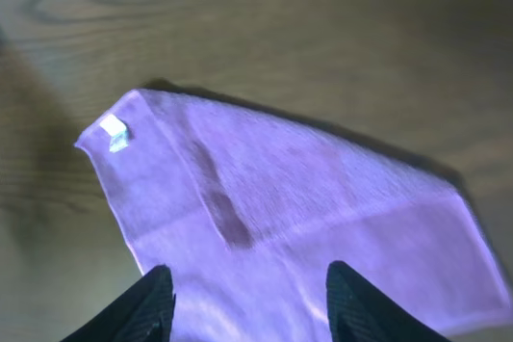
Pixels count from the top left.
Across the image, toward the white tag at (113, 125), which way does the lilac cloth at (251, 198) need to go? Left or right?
left
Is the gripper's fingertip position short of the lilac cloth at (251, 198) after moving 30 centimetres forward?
no
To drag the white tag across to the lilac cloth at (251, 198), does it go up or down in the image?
down
